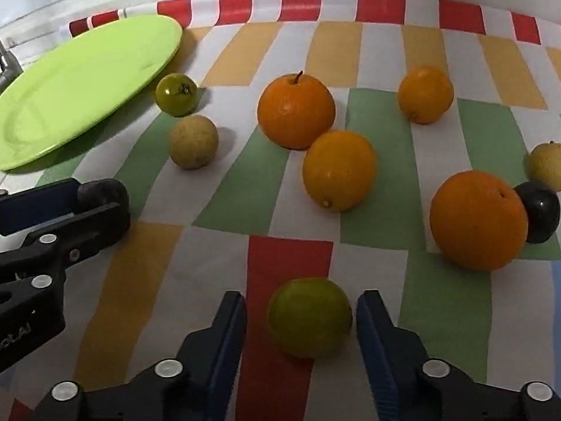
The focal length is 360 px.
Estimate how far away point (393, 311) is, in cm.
13.0
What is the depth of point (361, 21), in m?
0.283
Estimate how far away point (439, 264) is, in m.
0.140
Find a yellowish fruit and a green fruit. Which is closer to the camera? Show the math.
Yellowish fruit: at (550, 164), depth ≈ 14.6 cm
Green fruit: at (310, 312), depth ≈ 11.2 cm
Compare the depths: 11.2 < 14.6
Answer: green fruit
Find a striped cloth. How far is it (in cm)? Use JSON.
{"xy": [213, 227], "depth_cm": 16.3}
